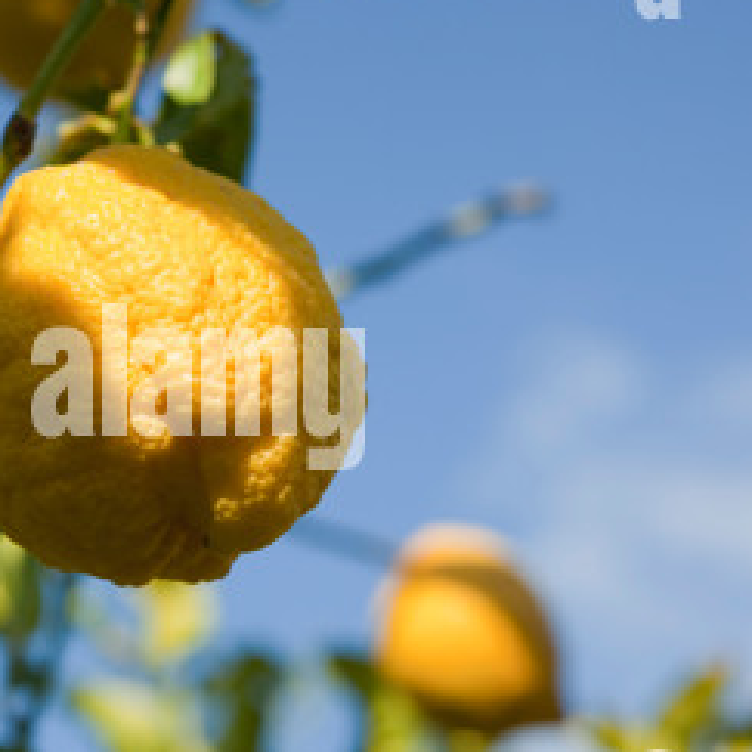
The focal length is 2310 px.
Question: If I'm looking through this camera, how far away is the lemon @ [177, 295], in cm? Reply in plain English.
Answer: The lemon @ [177, 295] appears at a camera distance of 39.6 cm.

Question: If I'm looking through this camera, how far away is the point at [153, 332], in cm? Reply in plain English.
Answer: The point at [153, 332] appears at a camera distance of 39.7 cm.

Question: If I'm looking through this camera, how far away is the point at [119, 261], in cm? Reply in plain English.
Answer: The point at [119, 261] appears at a camera distance of 39.7 cm.

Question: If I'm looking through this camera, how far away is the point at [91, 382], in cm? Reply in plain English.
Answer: The point at [91, 382] appears at a camera distance of 39.4 cm.

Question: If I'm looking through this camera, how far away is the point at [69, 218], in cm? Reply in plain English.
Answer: The point at [69, 218] appears at a camera distance of 40.1 cm.

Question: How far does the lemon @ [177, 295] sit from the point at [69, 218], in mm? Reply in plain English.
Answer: The 3D distance between the point at [69, 218] and the lemon @ [177, 295] comes to 24 mm.

